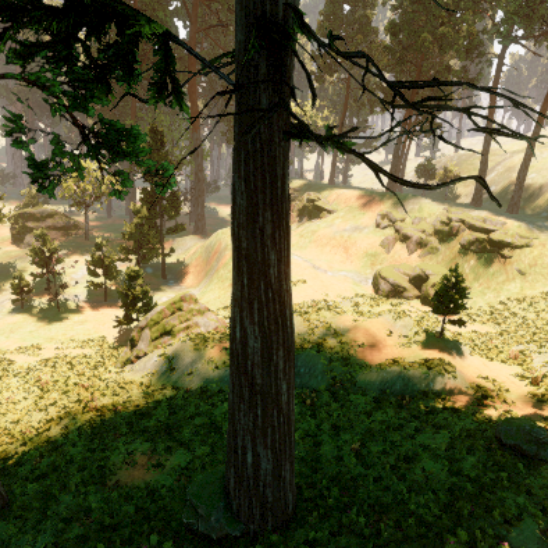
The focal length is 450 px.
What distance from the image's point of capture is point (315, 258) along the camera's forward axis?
46.6m

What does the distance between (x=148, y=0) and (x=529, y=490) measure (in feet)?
216

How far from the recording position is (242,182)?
998 cm

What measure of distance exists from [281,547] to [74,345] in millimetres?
28601

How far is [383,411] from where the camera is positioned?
54.0ft

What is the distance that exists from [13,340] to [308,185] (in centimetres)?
4288

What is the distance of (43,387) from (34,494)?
35.4ft

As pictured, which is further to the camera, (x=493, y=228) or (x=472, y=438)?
(x=493, y=228)

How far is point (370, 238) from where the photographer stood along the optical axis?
46.3m

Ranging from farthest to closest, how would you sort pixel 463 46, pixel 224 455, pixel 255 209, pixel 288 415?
pixel 463 46
pixel 224 455
pixel 288 415
pixel 255 209

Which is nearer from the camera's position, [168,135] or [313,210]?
[313,210]

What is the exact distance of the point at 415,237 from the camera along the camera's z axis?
43.4 metres

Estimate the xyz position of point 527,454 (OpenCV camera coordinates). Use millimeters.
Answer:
(7614, 5388, 12802)

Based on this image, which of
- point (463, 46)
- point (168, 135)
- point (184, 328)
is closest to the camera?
point (184, 328)

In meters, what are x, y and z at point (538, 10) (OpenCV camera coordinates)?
(27.73, -27.47, 45.04)

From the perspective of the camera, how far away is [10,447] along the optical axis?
19066mm

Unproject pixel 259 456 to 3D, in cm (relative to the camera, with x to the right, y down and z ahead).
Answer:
(-34, 471, 1145)

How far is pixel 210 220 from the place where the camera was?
7627 centimetres

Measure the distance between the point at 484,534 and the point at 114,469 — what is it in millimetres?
11842

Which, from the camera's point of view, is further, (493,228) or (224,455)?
(493,228)

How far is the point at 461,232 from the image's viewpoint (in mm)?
40401

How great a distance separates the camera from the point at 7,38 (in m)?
11.4

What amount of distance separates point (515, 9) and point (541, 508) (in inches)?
1735
